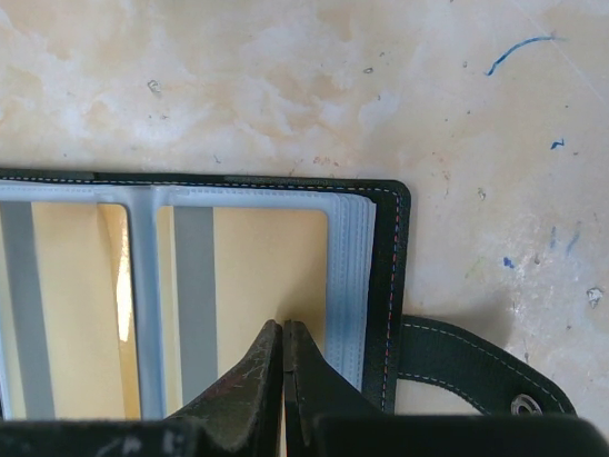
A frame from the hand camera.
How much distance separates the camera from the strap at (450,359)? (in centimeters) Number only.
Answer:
14.7
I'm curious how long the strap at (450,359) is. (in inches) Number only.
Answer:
2.0
